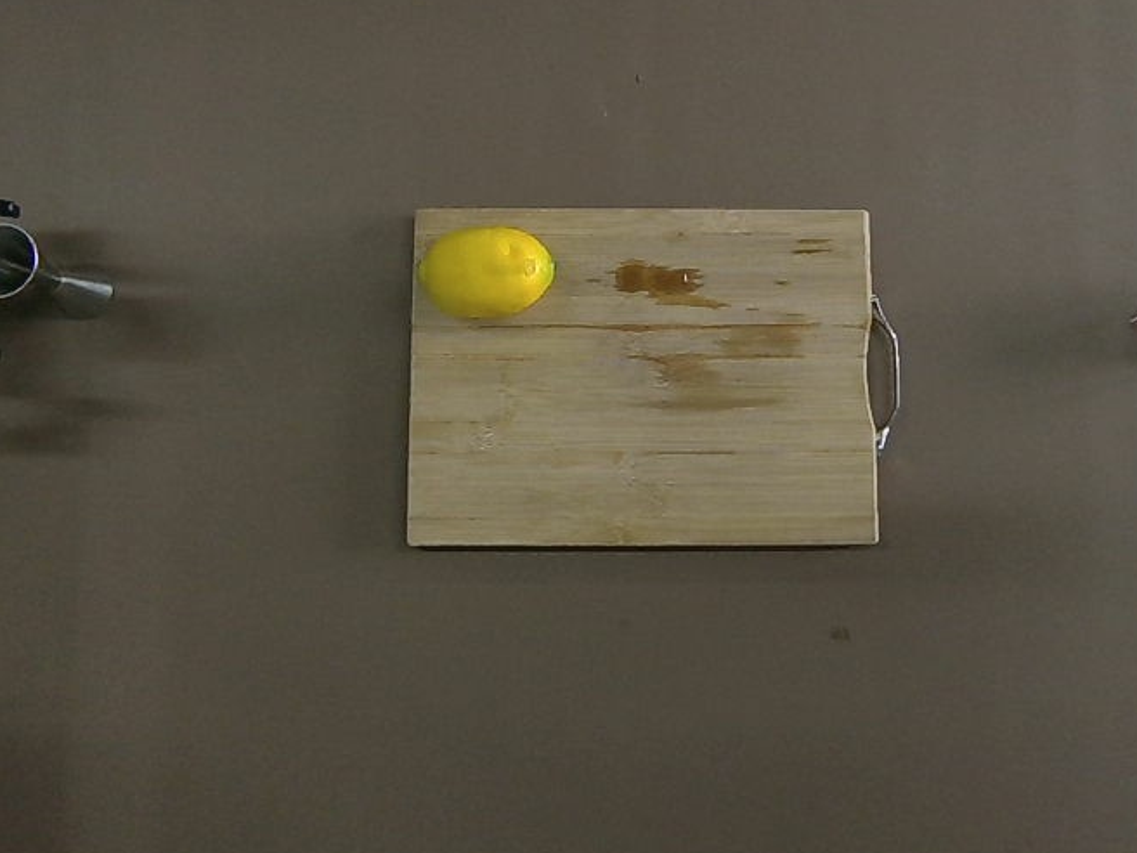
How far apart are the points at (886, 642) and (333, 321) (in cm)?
46.5
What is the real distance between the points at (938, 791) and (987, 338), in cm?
32.4
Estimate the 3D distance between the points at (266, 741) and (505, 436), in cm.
26.9
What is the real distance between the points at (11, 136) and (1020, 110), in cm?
76.1
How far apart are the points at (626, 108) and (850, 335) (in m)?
0.24
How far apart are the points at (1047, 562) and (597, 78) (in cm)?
48.7
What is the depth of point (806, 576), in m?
0.86
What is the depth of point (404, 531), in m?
0.85
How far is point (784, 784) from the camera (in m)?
0.83
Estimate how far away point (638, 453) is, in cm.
84.9
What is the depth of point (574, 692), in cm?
84.4
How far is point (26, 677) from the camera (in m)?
0.82
